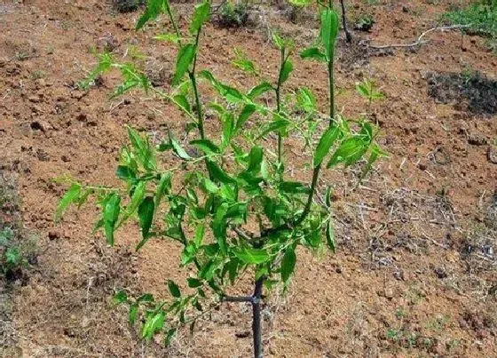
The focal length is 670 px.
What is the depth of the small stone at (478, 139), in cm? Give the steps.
Endpoints: (467, 138), (487, 142)
Real size: about 12.5 cm
Size in the image = sqrt((487 - 467)^2 + (142 - 138)^2) = 20 px
Distance = focal length * real size / size in the image = 670 * 12.5 / 20 = 418.8 cm
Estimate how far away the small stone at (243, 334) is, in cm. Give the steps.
Endpoints: (234, 335), (250, 333)
Real size: about 7.1 cm
Size in the image = sqrt((250 - 234)^2 + (335 - 333)^2) = 16 px
Distance = focal length * real size / size in the image = 670 * 7.1 / 16 = 297.3 cm
